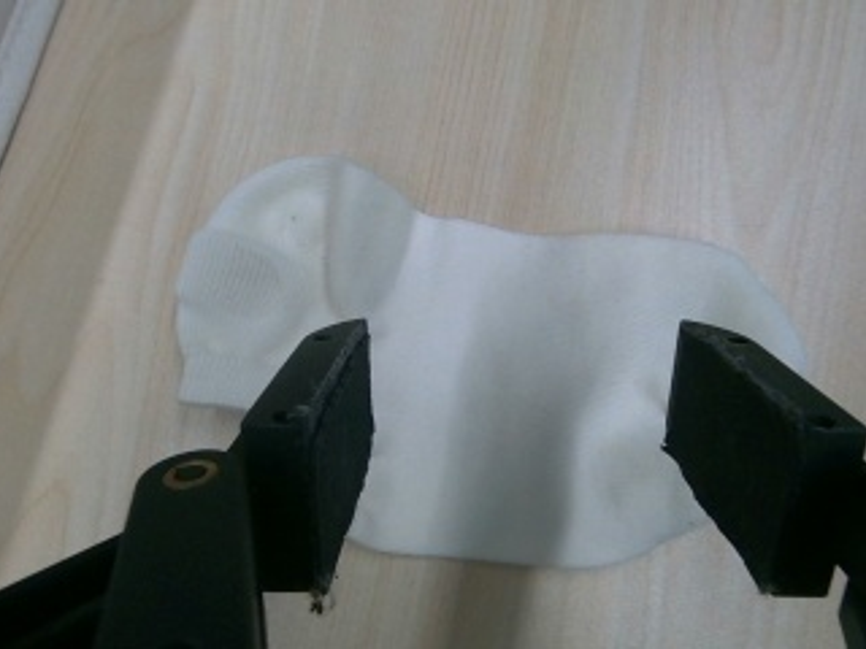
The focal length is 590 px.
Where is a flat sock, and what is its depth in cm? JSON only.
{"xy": [493, 406], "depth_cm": 15.2}
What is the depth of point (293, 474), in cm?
6.8
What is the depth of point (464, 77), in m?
0.17
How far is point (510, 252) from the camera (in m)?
0.16
